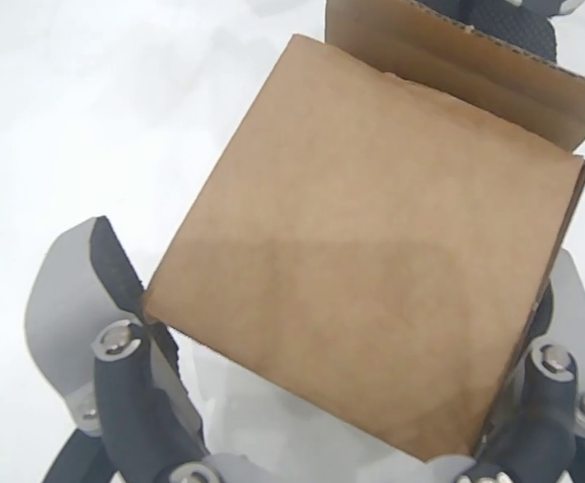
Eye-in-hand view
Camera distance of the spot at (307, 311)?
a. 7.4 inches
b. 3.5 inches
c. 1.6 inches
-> b
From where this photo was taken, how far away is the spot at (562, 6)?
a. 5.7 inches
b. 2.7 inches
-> b
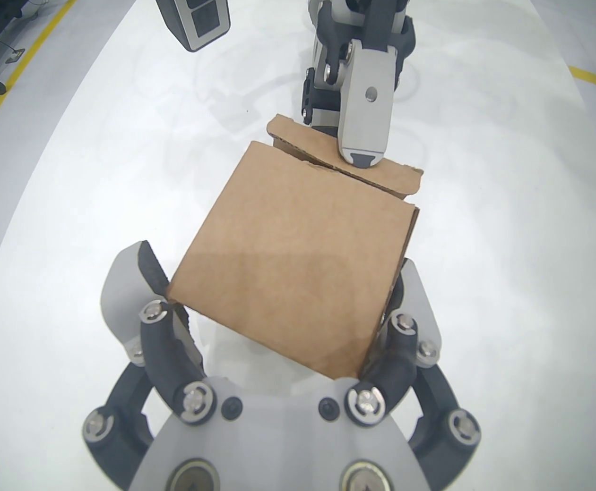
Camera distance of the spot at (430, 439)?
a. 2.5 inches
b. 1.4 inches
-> a
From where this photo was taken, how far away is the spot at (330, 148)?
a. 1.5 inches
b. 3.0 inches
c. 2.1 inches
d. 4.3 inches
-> d
